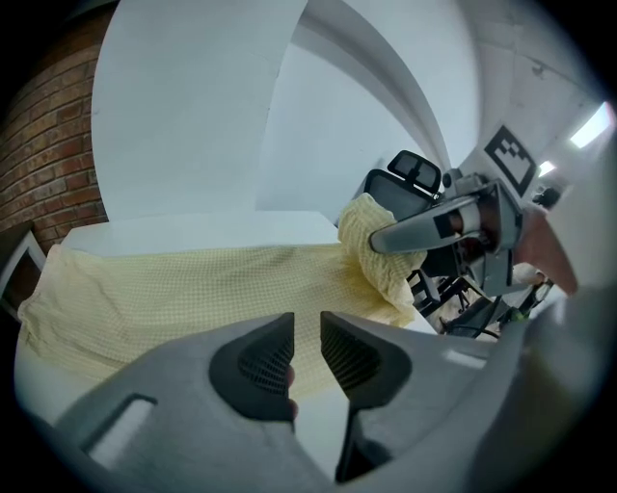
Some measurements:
Compute the depth of the surface at (321,283) in camera coordinates. [centimetres] Digits only. -> 24.2
From where this photo was taken, how far away is the surface at (331,246) (centimetres)? Digits only. -> 34.8
Of the surface at (270,136) and the surface at (208,185), which has the smaller depth? -> surface at (208,185)
What's the as-the-crow-flies distance from the surface at (429,149) to the surface at (321,283) (centimetres)? Digits only. -> 172.5
Quick sanity check: the surface at (306,285) more than 54 centimetres out from the camera? Answer yes or no. -> No
Measured from the camera, is the surface at (429,149) farther than the surface at (193,277)? Answer yes or no. -> Yes
What's the straight distance from the surface at (208,185) over to the surface at (306,285) (centimetres)? Digits only. -> 32.4
Give me the direct distance from the surface at (270,136) to the surface at (193,277). [centimetres] Digits only. -> 51.5
